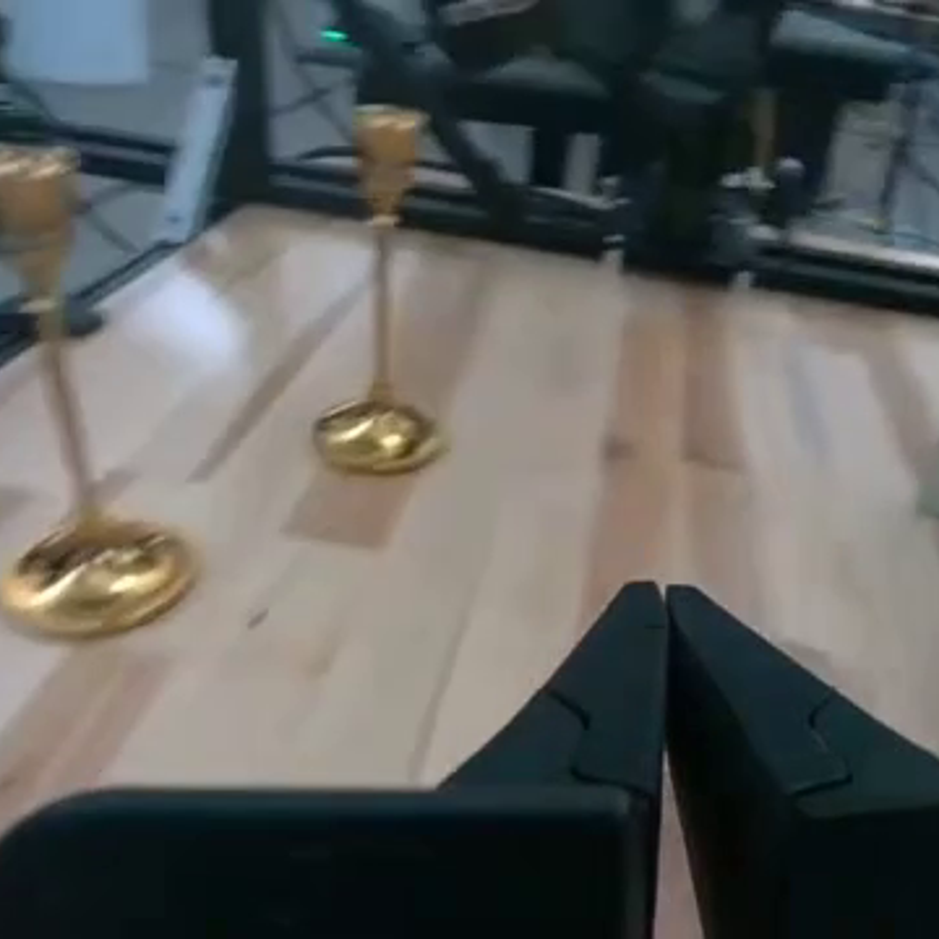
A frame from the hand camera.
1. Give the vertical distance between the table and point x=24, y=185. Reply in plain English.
Its height is 15.5cm.
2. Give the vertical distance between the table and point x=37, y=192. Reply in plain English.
It's 15.3cm up.
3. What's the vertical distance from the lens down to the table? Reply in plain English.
The camera is at 24.4cm.
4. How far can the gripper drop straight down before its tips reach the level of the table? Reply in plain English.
The drop is 16.9cm.
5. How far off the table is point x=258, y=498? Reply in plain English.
It's 0.0cm up.
